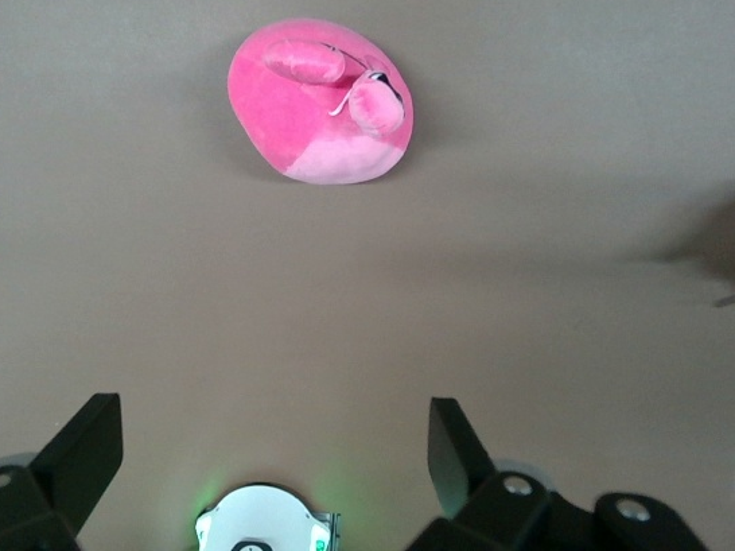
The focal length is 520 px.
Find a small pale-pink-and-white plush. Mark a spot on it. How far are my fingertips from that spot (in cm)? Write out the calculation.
Where the fingertips would meet: at (275, 430), depth ≈ 16.4 cm
Small pale-pink-and-white plush: at (318, 109), depth ≈ 43.5 cm
Forward = object depth - fingertip depth = 43.5 - 16.4 = 27.1 cm
Right of the fingertips ≈ 1.9 cm
Down from the fingertips ≈ -16.5 cm
Distance = sqrt(forward^2 + right^2 + down^2) = sqrt(27.1^2 + 1.9^2 + (-16.5)^2) = 31.8 cm
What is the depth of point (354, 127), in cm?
44.3
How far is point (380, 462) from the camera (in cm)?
67.3
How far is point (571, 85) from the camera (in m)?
0.547
